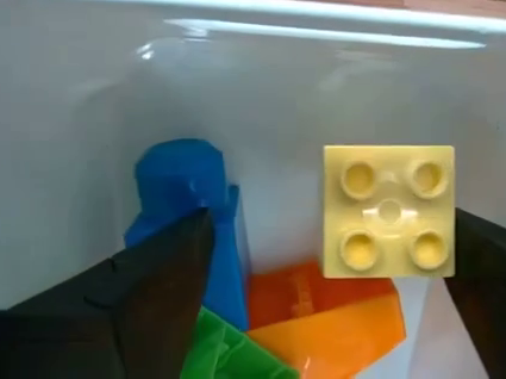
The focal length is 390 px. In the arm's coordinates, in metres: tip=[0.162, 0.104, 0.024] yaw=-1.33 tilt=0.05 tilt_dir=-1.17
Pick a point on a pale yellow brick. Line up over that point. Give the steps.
Pale yellow brick: pixel (388, 212)
Where the gripper would land: (320, 181)
Offset right in the picture: about 0.008 m
Offset up in the picture: about 0.017 m (measured parallel to the ground, though from here the point appears below the landing spot)
Picture right, in the arm's axes = (cos(yaw), sin(yaw)) = (cos(-1.33), sin(-1.33)) = (0.238, -0.971)
Picture up, in the arm's axes = (-sin(yaw), cos(yaw)) = (0.971, 0.238)
Move = offset right * picture right + offset up * picture up = 0.008 * (0.238, -0.971) + 0.017 * (0.971, 0.238) = (0.018, -0.004) m
New position = tip + move = (0.162, 0.104) + (0.018, -0.004) = (0.180, 0.100) m
Distance to move = sqrt(0.018^2 + (-0.004)^2) = 0.018 m
Already lined up (within 0.02 m)? 0.018 < 0.02, so yes
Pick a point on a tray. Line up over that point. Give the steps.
Tray: pixel (272, 69)
Where the gripper would land: (320, 181)
Offset right in the picture: about -0.017 m
Offset up in the picture: about 0.040 m
Picture right, in the arm's axes = (cos(yaw), sin(yaw)) = (cos(-1.33), sin(-1.33)) = (0.238, -0.971)
Picture up, in the arm's axes = (-sin(yaw), cos(yaw)) = (0.971, 0.238)
Move = offset right * picture right + offset up * picture up = -0.017 * (0.238, -0.971) + 0.040 * (0.971, 0.238) = (0.035, 0.026) m
New position = tip + move = (0.162, 0.104) + (0.035, 0.026) = (0.197, 0.130) m
Distance to move = sqrt(0.035^2 + 0.026^2) = 0.044 m
Already lined up (within 0.02 m)? 0.044 >= 0.02, so no
